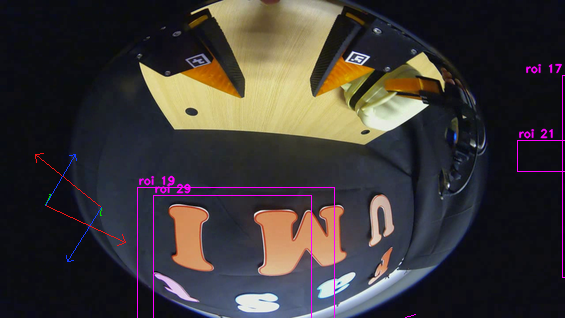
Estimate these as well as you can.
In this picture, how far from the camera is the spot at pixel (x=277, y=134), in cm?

65.2 centimeters

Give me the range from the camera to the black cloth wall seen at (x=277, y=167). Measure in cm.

55.5 centimeters

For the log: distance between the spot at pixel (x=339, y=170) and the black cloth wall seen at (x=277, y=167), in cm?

30.2 centimeters

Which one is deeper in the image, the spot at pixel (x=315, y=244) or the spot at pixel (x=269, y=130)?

The spot at pixel (x=269, y=130)

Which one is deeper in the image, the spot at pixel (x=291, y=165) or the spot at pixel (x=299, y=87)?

The spot at pixel (x=291, y=165)

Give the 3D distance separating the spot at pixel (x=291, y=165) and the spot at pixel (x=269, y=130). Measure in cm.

20.5 centimeters

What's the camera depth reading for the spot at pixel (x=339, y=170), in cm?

62.8 centimeters

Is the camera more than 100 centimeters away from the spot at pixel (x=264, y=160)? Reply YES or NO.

NO

